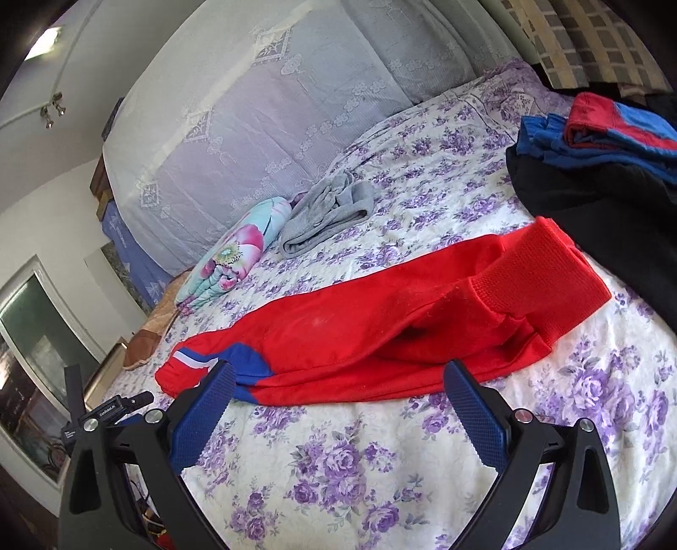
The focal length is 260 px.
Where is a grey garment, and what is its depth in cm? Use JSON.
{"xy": [337, 203], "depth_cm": 58.2}
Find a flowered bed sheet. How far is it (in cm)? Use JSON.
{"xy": [391, 474], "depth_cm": 12.5}
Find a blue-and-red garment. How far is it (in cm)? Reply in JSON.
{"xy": [492, 302], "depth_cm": 11.0}
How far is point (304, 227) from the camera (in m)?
0.601
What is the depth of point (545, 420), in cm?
9.2
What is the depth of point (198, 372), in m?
0.370
